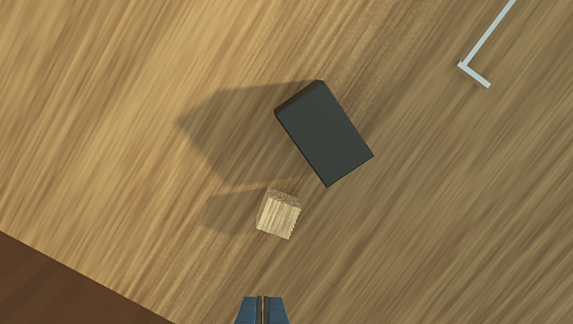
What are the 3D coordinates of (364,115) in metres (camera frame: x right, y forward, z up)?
(0.062, 0.312, 0.037)

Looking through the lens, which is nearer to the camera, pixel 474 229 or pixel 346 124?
pixel 346 124

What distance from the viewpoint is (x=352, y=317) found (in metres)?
0.35

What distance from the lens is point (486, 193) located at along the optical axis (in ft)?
1.09

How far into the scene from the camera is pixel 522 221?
0.34m

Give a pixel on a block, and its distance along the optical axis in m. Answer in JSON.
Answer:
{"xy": [323, 132], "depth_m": 0.270}

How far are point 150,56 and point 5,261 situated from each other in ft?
1.98

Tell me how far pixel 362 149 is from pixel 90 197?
0.725 feet

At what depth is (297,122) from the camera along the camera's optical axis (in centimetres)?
26.7

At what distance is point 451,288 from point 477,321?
4.2 centimetres

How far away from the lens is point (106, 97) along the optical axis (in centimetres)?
29.8

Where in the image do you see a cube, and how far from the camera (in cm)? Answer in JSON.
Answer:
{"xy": [278, 213], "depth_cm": 29.9}

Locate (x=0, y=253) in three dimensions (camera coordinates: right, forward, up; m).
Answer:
(-0.514, 0.680, -0.165)

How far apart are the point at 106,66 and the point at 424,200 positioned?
277 mm

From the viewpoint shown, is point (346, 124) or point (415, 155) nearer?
point (346, 124)

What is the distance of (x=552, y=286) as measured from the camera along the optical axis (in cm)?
35.7

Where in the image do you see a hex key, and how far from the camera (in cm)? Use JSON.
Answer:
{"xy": [487, 33], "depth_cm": 29.6}

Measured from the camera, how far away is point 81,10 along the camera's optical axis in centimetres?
28.2

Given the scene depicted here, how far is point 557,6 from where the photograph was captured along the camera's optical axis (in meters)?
0.30
